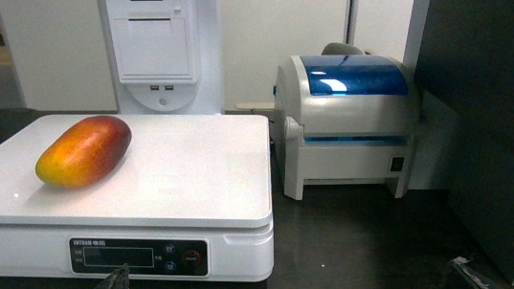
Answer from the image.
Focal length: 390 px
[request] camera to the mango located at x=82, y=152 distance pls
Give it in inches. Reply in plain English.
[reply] 14.8 inches, roughly.
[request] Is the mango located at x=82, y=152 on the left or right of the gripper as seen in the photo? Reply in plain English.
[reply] My answer: left.
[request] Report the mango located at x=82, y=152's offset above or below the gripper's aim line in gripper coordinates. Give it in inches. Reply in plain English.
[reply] You'd move 3.3 inches down.
